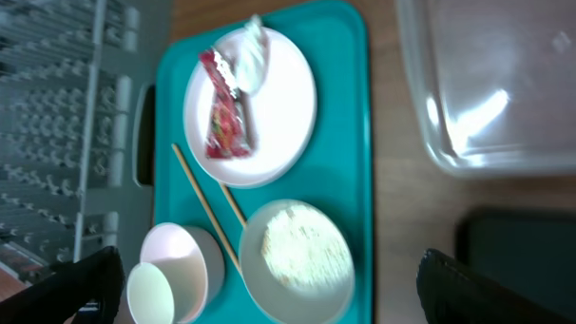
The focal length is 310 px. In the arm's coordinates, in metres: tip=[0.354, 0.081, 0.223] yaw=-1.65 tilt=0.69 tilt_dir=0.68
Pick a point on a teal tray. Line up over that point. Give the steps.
Teal tray: at (327, 180)
Going straight down, the gripper lands at: (390, 199)
Offset right in the picture ≈ -0.063 m
Offset up in the picture ≈ 0.017 m
Picture right, in the arm's axes = (cos(yaw), sin(yaw)) = (cos(-1.65), sin(-1.65)) = (-0.079, -0.997)
Picture up, in the arm's axes = (-sin(yaw), cos(yaw)) = (0.997, -0.079)
Move = offset right × picture right + offset up × picture up = -0.063 × (-0.079, -0.997) + 0.017 × (0.997, -0.079) = (0.022, 0.061) m
Goal = tip + move = (0.354, 0.081) + (0.022, 0.061) = (0.376, 0.142) m
Length of the move = √(0.022² + 0.061²) = 0.065 m
Lined up before the move (within 0.02 m)? 0.065 ≥ 0.02, so no
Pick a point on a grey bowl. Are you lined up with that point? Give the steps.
Grey bowl: at (289, 306)
Going straight down, the gripper lands at: (390, 199)
Offset right in the picture ≈ -0.091 m
Offset up in the picture ≈ -0.109 m
Picture right, in the arm's axes = (cos(yaw), sin(yaw)) = (cos(-1.65), sin(-1.65)) = (-0.079, -0.997)
Picture up, in the arm's axes = (-sin(yaw), cos(yaw)) = (0.997, -0.079)
Move = offset right × picture right + offset up × picture up = -0.091 × (-0.079, -0.997) + (-0.109) × (0.997, -0.079) = (-0.101, 0.099) m
Goal = tip + move = (0.354, 0.081) + (-0.101, 0.099) = (0.253, 0.180) m
Length of the move = √((-0.101)² + 0.099²) = 0.141 m
Lined up (within 0.02 m)? 0.141 ≥ 0.02, so no
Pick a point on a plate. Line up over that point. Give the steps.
Plate: at (281, 105)
Going straight down, the gripper lands at: (390, 199)
Offset right in the picture ≈ -0.114 m
Offset up in the picture ≈ 0.100 m
Picture right, in the arm's axes = (cos(yaw), sin(yaw)) = (cos(-1.65), sin(-1.65)) = (-0.079, -0.997)
Picture up, in the arm's axes = (-sin(yaw), cos(yaw)) = (0.997, -0.079)
Move = offset right × picture right + offset up × picture up = -0.114 × (-0.079, -0.997) + 0.100 × (0.997, -0.079) = (0.109, 0.106) m
Goal = tip + move = (0.354, 0.081) + (0.109, 0.106) = (0.463, 0.187) m
Length of the move = √(0.109² + 0.106²) = 0.152 m
Lined up before the move (within 0.02 m)? 0.152 ≥ 0.02, so no
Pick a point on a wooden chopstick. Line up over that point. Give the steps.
Wooden chopstick: at (175, 147)
Going straight down, the gripper lands at: (390, 199)
Offset right in the picture ≈ -0.287 m
Offset up in the picture ≈ 0.057 m
Picture right, in the arm's axes = (cos(yaw), sin(yaw)) = (cos(-1.65), sin(-1.65)) = (-0.079, -0.997)
Picture up, in the arm's axes = (-sin(yaw), cos(yaw)) = (0.997, -0.079)
Move = offset right × picture right + offset up × picture up = -0.287 × (-0.079, -0.997) + 0.057 × (0.997, -0.079) = (0.080, 0.282) m
Goal = tip + move = (0.354, 0.081) + (0.080, 0.282) = (0.434, 0.363) m
Length of the move = √(0.080² + 0.282²) = 0.293 m
Lined up before the move (within 0.02 m)? 0.293 ≥ 0.02, so no
